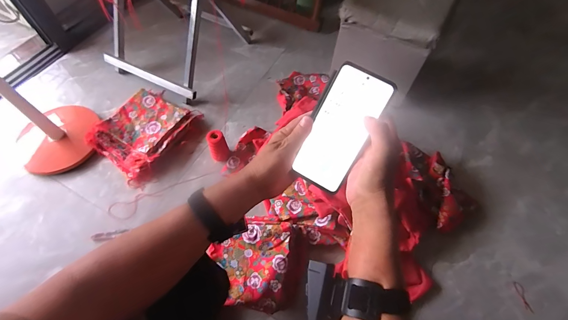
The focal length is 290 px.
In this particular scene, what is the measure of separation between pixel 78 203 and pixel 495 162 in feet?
4.58

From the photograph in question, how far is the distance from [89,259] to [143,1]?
1.44 meters

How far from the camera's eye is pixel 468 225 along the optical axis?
0.89 m

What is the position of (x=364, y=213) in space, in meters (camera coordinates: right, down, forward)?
(0.088, 0.058, 0.318)

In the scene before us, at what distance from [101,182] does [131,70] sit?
1.477 ft

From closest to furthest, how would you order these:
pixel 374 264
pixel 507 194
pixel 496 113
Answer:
pixel 374 264 < pixel 507 194 < pixel 496 113

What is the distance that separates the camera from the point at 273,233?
796mm

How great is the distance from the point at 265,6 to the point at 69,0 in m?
0.86

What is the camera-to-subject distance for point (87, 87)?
118.8 cm

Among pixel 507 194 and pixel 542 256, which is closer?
pixel 542 256

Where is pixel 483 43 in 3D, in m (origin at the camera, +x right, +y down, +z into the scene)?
(0.813, -0.474, 1.186)

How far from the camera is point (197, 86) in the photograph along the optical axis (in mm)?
1143

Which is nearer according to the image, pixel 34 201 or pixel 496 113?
pixel 34 201

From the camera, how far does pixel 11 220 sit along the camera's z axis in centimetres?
88.5

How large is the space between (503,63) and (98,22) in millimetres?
1725

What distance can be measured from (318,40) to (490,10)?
92.7cm

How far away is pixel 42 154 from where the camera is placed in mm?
981

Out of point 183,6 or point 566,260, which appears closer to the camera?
point 566,260

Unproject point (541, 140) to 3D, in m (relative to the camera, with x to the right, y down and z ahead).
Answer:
(0.947, -0.070, 1.068)

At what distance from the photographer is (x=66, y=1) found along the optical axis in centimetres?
127.0

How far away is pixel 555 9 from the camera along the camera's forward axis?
159.7 centimetres

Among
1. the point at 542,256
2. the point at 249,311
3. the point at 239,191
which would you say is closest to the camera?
the point at 239,191

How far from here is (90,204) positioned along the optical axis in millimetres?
911
